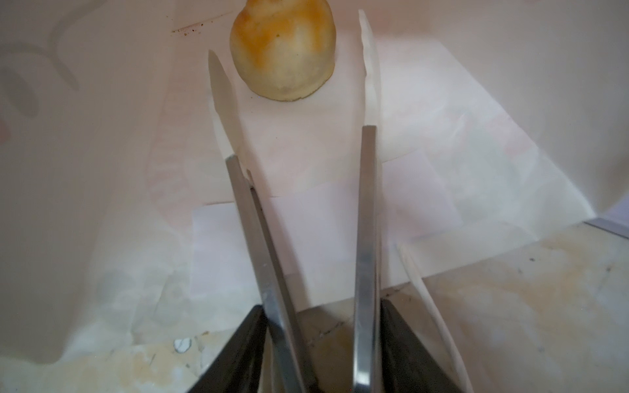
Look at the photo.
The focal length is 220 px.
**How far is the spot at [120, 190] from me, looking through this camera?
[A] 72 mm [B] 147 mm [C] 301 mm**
B

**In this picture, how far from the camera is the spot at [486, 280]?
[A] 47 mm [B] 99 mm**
B

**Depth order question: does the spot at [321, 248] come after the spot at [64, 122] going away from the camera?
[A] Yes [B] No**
B

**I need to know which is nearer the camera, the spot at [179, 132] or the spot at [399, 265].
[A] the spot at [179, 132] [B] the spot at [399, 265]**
B

